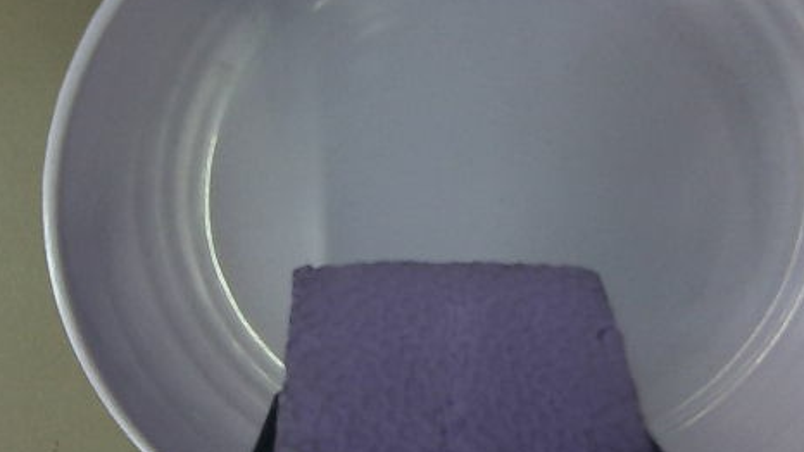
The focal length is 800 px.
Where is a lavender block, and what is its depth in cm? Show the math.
Pixel: (458, 418)
Endpoints: (280, 409), (639, 409)
Size in pixels = 639 - 280 = 359 px
True size ≈ 5.4 cm
Depth = focal length · true size / size in pixels = 800 · 5.4 / 359 = 12.0 cm
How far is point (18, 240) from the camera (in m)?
0.211
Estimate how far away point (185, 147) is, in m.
0.188
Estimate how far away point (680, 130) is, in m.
0.188
